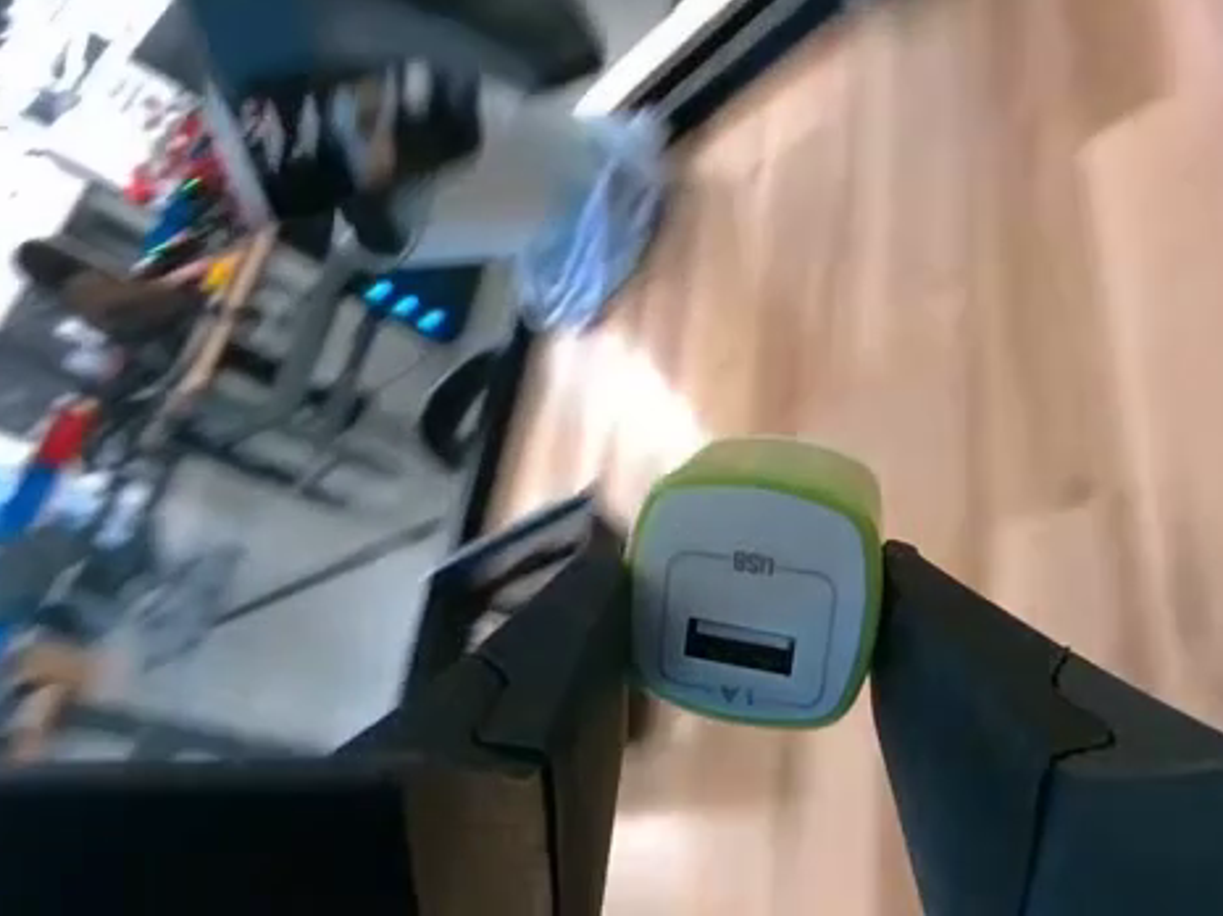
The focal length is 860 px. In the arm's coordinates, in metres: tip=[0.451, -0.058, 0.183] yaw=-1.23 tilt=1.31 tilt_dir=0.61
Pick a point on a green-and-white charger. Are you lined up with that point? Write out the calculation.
Green-and-white charger: at (756, 543)
Where the gripper would land, going straight down: (754, 597)
Offset right in the image ≈ 0.011 m
Offset up in the image ≈ -0.007 m, ignoring height (the point only appears above the landing spot because of the viewpoint)
Image right, in the arm's axes = (cos(yaw), sin(yaw)) = (cos(-1.23), sin(-1.23)) = (0.334, -0.942)
Image up, in the arm's axes = (-sin(yaw), cos(yaw)) = (0.942, 0.334)
Move = offset right × image right + offset up × image up = 0.011 × (0.334, -0.942) + (-0.007) × (0.942, 0.334) = (-0.003, -0.013) m
Target = tip + move = (0.451, -0.058) + (-0.003, -0.013) = (0.448, -0.071) m
Distance to move = √((-0.003)² + (-0.013)²) = 0.013 m
Lined up (within 0.02 m)? 0.013 < 0.02, so yes
